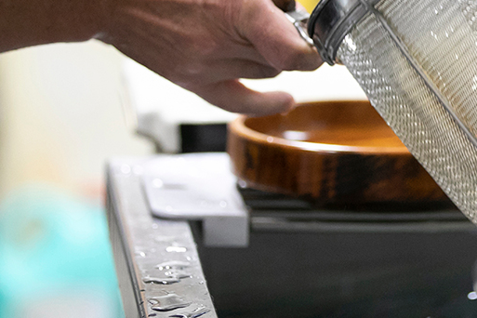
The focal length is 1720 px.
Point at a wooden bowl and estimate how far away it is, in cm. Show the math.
Pixel: (330, 156)
Endpoints: (228, 138), (443, 193)
Apparent size = √((443 - 228)² + (193 - 138)²) = 222 px
True size ≈ 13.6 cm
Distance from the camera = focal length · true size / apparent size = 1720 · 13.6 / 222 = 105.4 cm
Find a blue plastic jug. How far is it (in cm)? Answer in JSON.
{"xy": [49, 298], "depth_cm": 212.6}
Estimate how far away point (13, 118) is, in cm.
226.6
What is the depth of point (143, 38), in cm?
92.8
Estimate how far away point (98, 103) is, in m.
2.295
